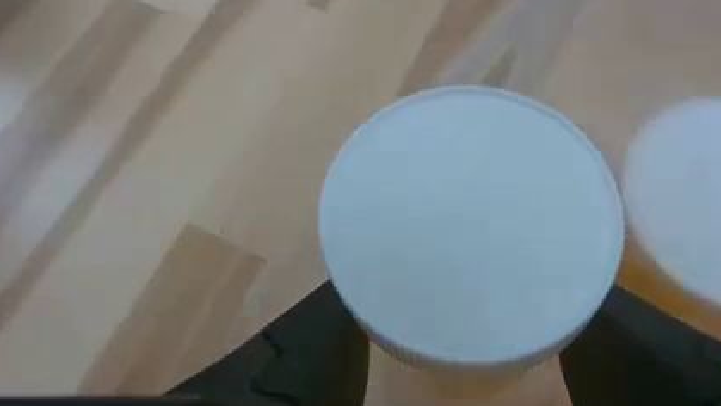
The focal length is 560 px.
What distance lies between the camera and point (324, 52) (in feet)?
0.718

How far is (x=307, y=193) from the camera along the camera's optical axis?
0.645ft

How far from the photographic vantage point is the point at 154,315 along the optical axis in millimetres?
186

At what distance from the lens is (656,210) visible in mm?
109

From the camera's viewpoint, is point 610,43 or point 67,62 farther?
point 67,62

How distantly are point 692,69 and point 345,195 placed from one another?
0.590 ft

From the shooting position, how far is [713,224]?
107mm

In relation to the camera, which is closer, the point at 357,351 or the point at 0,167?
the point at 357,351

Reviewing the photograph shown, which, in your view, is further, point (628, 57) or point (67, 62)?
point (67, 62)

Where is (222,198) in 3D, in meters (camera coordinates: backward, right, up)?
(-0.200, -0.048, 0.002)

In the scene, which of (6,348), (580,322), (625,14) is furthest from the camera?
(625,14)

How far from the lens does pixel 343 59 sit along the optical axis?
0.712ft

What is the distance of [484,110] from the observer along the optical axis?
8.4 cm

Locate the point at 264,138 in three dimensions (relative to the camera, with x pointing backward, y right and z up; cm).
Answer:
(-20.7, -3.5, 2.4)

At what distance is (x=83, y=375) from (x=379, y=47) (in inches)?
5.99

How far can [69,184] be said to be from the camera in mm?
208

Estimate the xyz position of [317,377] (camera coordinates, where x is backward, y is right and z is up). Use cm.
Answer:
(-6.6, -0.5, -2.0)

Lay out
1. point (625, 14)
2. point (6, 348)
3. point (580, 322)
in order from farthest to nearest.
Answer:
point (625, 14) > point (6, 348) > point (580, 322)

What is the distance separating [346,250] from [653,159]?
0.075 metres

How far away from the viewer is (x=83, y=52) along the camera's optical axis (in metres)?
0.231

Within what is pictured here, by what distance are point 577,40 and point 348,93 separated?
0.300 ft

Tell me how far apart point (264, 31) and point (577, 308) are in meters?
0.188

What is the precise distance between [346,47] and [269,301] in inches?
4.03
